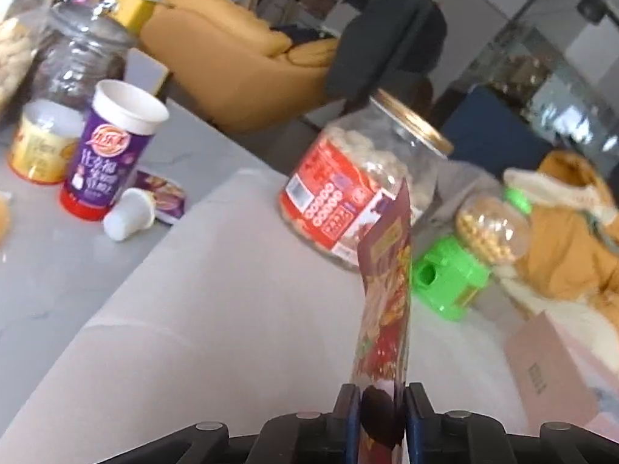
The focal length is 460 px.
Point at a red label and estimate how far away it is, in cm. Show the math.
Pixel: (330, 195)
Endpoints: (309, 236), (356, 166)
Span in the image = √((356 - 309)² + (236 - 166)²) = 84 px
True span ≈ 7.1 cm
Distance = focal length · true span / span in the image = 460 · 7.1 / 84 = 38.9 cm
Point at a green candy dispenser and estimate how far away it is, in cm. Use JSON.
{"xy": [492, 231], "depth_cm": 45.4}
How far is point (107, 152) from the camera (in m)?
0.354
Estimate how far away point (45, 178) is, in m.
0.364
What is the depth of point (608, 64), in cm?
283.2
